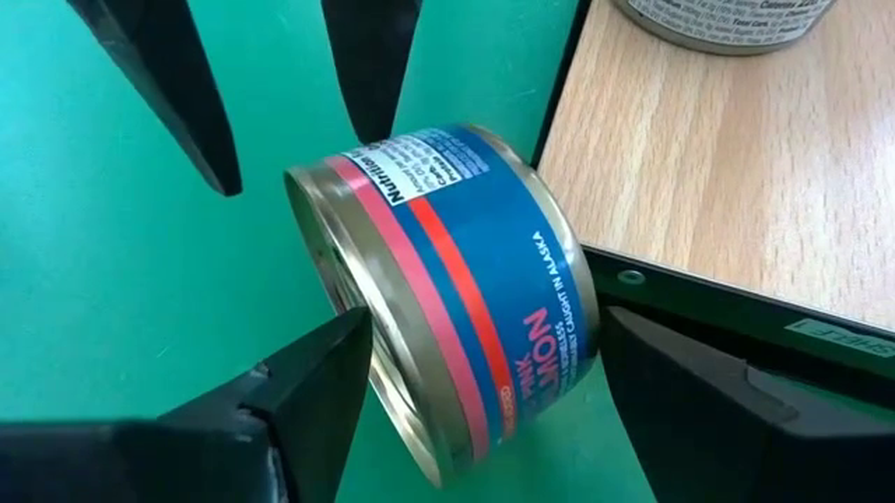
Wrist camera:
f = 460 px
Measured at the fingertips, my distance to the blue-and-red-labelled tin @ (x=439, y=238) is 3 centimeters.
